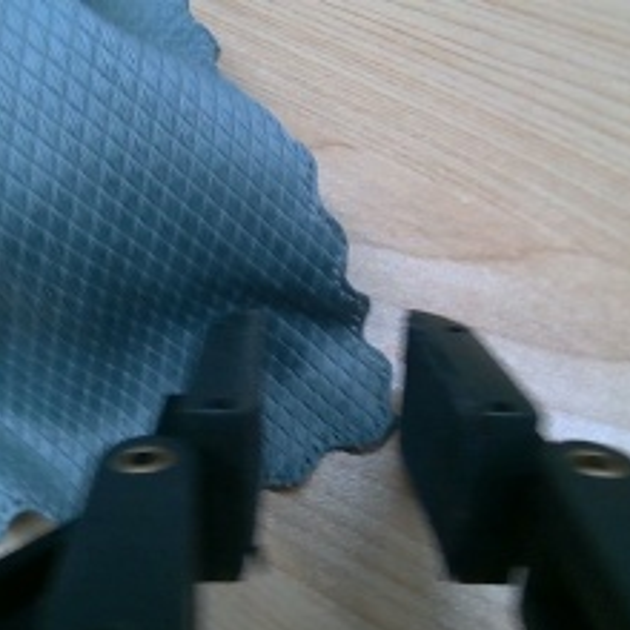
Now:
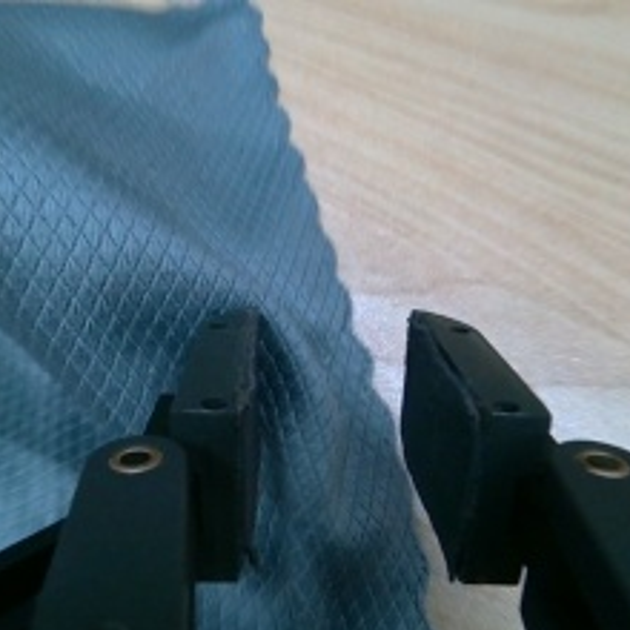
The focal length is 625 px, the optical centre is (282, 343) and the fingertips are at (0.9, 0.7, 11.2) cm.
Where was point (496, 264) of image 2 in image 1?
[590, 235]
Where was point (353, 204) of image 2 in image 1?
[435, 170]
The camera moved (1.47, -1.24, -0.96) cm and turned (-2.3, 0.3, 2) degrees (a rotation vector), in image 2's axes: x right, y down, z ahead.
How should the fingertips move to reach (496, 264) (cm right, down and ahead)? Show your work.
In image 1: (590, 235)
Lens distortion: small
Corrected for the turn = (590, 235) rotated by (2.3, -0.3, -2) degrees = (584, 199)
Shift in x = 584 - 496 = 88 px
Pixels from centre = 584 - 282 = 302 px
Depth = (focal length * move right - pixels from centre * move ahead) / shift = (625 * 1.47 - 302 * (-0.96)) / 88 = (918.75 - (-289.92)) / 88 = 1208.67 / 88 = 13.7 cm
Right of the camera = (x - centre x) * depth / focal length = (496 - 282) * 13.7 / 625 = 4.7 cm
Down from the camera = (y - centre y) * depth / focal length = (264 - 343) * 13.7 / 625 = -1.7 cm
Offset = (right, down, depth) - fingertips = (4.7, -1.7, 13.7) - (0.9, 0.7, 11.2) = (3.8, -2.4, 2.5) cm
Between the fingers? no
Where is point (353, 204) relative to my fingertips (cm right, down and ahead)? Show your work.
In image 1: (435, 170)
Lens distortion: small
Corrected for the turn = (435, 170) rotated by (2.3, -0.3, -2) degrees = (427, 138)
Shift in x = 427 - 353 = 74 px
Pixels from centre = 427 - 282 = 145 px
Depth = (focal length * move right - pixels from centre * move ahead) / shift = (625 * 1.47 - 145 * (-0.96)) / 74 = (918.75 - (-139.2)) / 74 = 1057.95 / 74 = 14.3 cm
Right of the camera = (x - centre x) * depth / focal length = (353 - 282) * 14.3 / 625 = 1.6 cm
Down from the camera = (y - centre y) * depth / focal length = (204 - 343) * 14.3 / 625 = -3.2 cm
Offset = (right, down, depth) - fingertips = (1.6, -3.2, 14.3) - (0.9, 0.7, 11.2) = (0.7, -3.9, 3.1) cm
Between the fingers? no
